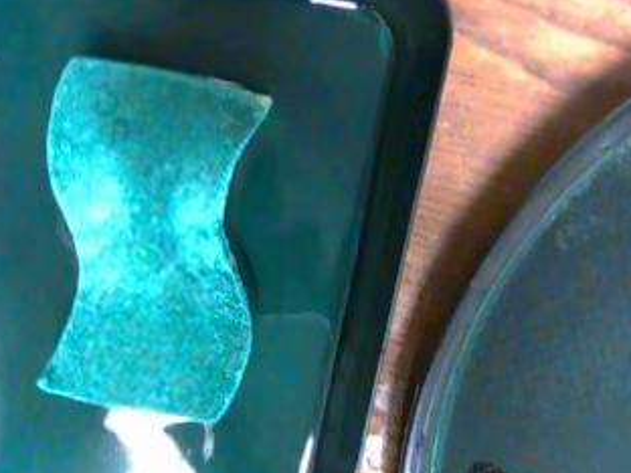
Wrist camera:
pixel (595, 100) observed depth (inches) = 10.3
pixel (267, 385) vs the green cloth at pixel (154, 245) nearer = green cloth at pixel (154, 245)
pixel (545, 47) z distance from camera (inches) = 10.1
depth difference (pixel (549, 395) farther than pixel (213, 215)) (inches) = 1.9
